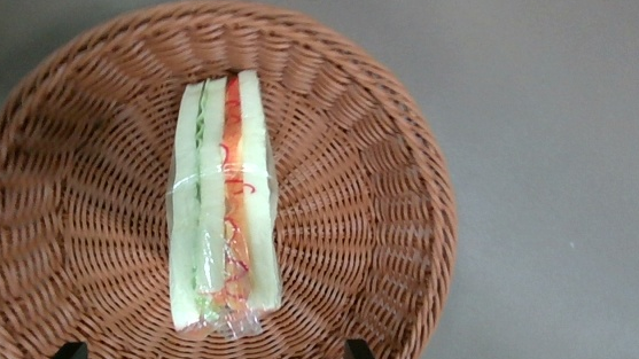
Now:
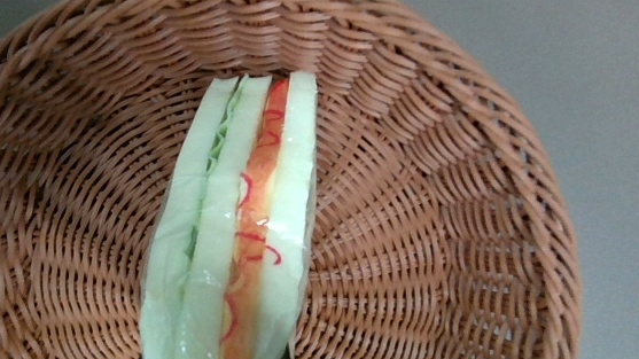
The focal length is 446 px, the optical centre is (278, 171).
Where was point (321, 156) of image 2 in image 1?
[269, 127]
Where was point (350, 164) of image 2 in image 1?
[290, 130]
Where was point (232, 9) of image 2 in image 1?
[189, 33]
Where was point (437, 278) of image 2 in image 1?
[365, 204]
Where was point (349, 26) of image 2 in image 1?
[271, 35]
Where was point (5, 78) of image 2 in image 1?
[38, 101]
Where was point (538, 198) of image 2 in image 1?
[416, 134]
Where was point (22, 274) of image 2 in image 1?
[58, 248]
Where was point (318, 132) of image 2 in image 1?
[264, 110]
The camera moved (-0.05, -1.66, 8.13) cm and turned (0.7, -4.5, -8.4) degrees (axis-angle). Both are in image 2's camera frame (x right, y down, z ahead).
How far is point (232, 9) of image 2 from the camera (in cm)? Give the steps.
Same point in image 1: (189, 33)
Lens distortion: small
Without the rotation = (189, 33) rotated by (-0.7, 4.5, 8.4) degrees = (245, 32)
Parallax in y = 32 - 9 = 23 px
Pixels from centre = 32 - 171 = -139 px
Depth = (focal length × move down - pixels from centre × move ahead) / parallax = (446 × (-1.66) - (-139) × 8.13) / 23 = (-740.36 - (-1130.07)) / 23 = 389.71 / 23 = 16.9 cm
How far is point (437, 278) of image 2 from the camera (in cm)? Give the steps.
Same point in image 1: (365, 204)
Lens distortion: small
Without the rotation = (365, 204) rotated by (-0.7, 4.5, 8.4) degrees = (396, 225)
Parallax in y = 225 - 278 = -53 px
Pixels from centre = 225 - 171 = 54 px
Depth = (focal length × move down - pixels from centre × move ahead) / parallax = (446 × (-1.66) - 54 × 8.13) / (-53) = (-740.36 - 439.02) / (-53) = -1179.38 / (-53) = 22.3 cm
